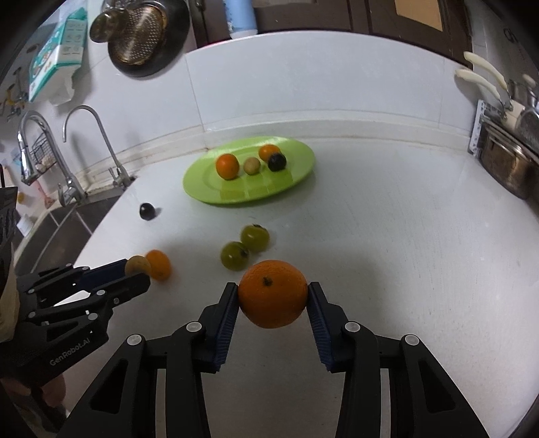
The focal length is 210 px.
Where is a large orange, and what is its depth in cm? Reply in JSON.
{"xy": [272, 291], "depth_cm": 10.2}
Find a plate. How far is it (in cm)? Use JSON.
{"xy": [202, 184], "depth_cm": 30.8}
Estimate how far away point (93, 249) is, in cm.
26.0
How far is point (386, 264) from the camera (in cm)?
18.3
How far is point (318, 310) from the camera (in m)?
0.091
